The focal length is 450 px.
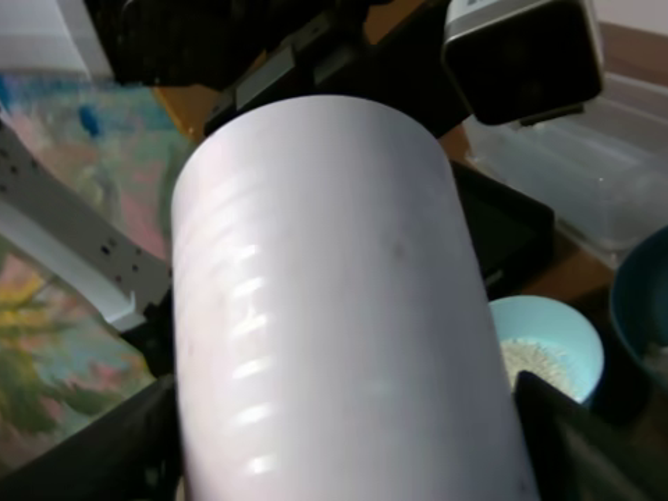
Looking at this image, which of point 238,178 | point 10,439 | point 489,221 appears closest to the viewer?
point 238,178

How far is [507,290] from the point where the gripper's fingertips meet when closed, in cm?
40.4

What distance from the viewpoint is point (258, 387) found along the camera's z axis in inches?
2.91

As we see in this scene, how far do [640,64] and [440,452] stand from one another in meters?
0.793

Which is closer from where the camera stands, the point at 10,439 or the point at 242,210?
the point at 242,210

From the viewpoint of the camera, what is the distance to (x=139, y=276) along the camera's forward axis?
1.411 feet

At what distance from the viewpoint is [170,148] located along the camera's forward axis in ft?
3.101

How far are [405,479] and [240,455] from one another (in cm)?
2.6

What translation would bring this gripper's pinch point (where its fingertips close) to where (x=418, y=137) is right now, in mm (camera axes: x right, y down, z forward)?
(18, -60, 6)

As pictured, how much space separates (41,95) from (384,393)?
1.022 metres

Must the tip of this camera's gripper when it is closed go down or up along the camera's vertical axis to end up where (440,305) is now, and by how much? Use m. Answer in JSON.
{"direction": "up", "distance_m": 0.024}

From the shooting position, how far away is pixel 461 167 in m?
0.594

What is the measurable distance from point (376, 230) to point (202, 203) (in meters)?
0.037

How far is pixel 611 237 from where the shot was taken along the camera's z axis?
43.1 cm

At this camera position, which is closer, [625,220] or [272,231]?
[272,231]

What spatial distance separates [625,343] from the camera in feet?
1.048

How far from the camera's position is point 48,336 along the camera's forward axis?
118.5 centimetres

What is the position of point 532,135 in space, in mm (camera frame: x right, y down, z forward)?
(284, -164, 639)

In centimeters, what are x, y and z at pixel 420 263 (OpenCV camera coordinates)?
(1.6, 0.2, 8.4)

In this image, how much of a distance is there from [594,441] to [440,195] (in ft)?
0.172

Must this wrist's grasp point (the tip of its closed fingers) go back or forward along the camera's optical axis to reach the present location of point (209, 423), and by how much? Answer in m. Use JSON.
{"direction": "back", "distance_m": 0.018}

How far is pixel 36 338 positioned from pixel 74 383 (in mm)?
180

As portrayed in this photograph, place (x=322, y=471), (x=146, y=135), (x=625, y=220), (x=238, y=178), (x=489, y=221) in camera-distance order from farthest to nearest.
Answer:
(x=146, y=135)
(x=489, y=221)
(x=625, y=220)
(x=238, y=178)
(x=322, y=471)

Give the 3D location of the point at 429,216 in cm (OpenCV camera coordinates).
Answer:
(1.9, -0.7, 9.0)

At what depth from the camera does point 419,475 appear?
0.223 feet

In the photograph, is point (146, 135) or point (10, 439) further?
point (10, 439)

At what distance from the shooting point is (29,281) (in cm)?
109.0
